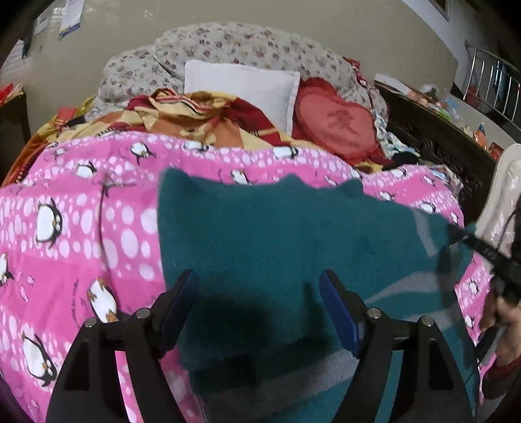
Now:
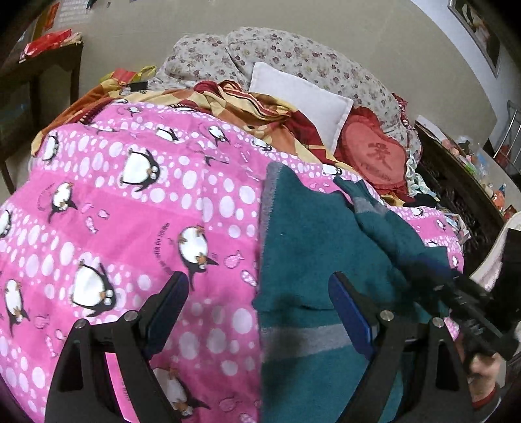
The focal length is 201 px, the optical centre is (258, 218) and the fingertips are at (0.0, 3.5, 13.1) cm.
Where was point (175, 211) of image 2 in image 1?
[80, 263]
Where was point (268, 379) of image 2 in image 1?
out of view
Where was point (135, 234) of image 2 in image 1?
[55, 297]
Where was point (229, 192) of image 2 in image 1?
[128, 224]
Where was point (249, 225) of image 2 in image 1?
[158, 260]
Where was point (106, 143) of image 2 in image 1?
[21, 202]
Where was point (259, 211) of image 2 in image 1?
[159, 238]
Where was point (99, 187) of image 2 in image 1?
[24, 252]
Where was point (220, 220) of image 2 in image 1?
[128, 261]
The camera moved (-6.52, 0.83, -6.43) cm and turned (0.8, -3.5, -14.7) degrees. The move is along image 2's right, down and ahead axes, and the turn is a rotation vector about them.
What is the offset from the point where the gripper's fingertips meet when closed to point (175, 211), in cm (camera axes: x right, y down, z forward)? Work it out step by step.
Match in image 1: (80, 263)
Lens distortion: too large to triangulate
Depth by eye ≈ 19.0 cm
Right of the camera ≈ -8.5 cm
Down from the camera ≈ -0.8 cm
Offset = (right, down, depth) - fingertips = (-8.5, -0.8, 19.0) - (0.0, 3.5, 13.1) = (-8.5, -4.3, 5.9) cm
If I closed now, would that point be between the fingertips? no
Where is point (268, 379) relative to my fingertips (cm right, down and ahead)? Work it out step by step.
Match in image 1: out of view, so can't triangulate
Depth by eye ≈ 12.3 cm
Right of the camera ≈ 0.7 cm
Down from the camera ≈ 12.9 cm
Offset = (right, down, depth) - fingertips = (0.7, 12.9, 12.3) - (0.0, 3.5, 13.1) = (0.7, 9.4, -0.8) cm
If I closed now, would that point be between the fingertips? no
